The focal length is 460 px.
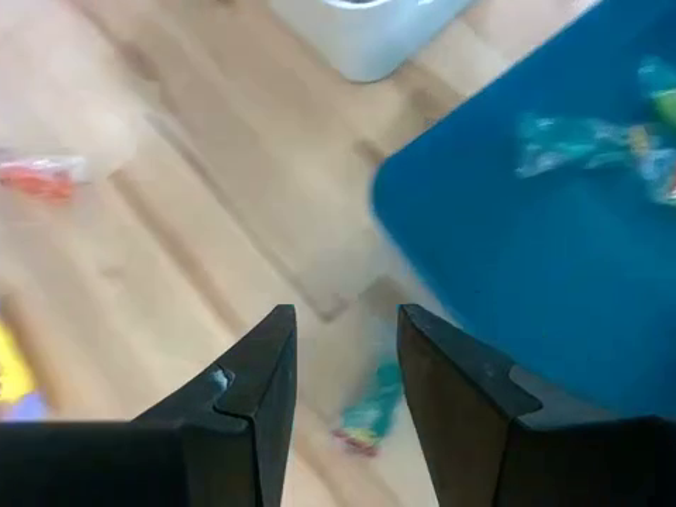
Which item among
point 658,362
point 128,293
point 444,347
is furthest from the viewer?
point 128,293

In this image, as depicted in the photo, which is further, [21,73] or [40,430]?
[21,73]

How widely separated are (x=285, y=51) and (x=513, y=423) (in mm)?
264

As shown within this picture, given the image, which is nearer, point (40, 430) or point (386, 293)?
point (40, 430)

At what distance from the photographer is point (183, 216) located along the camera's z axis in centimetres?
26.6

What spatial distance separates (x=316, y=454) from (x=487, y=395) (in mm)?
197

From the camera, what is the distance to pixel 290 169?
0.27m

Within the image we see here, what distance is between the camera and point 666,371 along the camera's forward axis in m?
0.23

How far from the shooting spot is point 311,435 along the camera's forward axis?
0.798ft

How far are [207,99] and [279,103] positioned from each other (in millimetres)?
45

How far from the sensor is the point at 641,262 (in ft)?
0.79

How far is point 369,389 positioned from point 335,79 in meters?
0.18

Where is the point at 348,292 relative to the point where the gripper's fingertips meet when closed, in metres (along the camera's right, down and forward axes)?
(0.000, 0.003, 0.143)

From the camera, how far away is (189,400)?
62 millimetres

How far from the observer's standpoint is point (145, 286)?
26.1 centimetres

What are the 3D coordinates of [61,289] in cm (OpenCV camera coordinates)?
(-16.6, 2.2, 26.5)

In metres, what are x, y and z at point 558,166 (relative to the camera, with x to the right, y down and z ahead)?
(0.116, -0.046, 0.247)

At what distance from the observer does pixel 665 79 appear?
248 mm

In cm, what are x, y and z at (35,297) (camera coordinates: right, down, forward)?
(-18.2, 2.7, 26.5)

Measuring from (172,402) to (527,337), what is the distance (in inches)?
8.56

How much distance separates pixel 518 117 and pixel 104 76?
25.1 cm

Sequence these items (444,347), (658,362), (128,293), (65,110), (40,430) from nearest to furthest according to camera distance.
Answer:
(40,430) < (444,347) < (658,362) < (128,293) < (65,110)

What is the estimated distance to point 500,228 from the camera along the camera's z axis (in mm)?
248

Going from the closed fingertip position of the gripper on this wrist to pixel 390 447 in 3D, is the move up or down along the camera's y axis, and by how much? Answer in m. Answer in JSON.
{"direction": "down", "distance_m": 0.083}

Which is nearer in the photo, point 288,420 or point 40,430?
point 40,430

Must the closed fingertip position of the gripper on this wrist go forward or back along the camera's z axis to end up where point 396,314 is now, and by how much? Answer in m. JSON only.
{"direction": "forward", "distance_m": 0.139}

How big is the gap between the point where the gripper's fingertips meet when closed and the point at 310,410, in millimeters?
152
